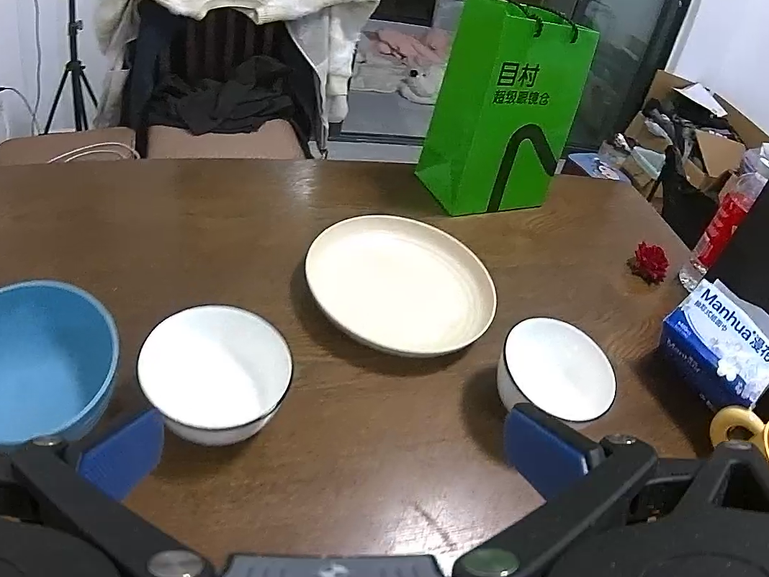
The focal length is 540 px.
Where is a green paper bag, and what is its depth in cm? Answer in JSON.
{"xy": [520, 63], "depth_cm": 56.2}
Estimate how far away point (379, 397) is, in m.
0.458
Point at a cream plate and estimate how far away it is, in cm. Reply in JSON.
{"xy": [404, 287], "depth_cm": 55.8}
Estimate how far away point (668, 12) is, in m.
2.052
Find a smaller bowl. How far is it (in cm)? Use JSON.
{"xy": [216, 369], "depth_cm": 42.6}
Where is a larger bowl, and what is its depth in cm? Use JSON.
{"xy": [28, 359], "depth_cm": 39.6}
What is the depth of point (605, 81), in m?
2.449
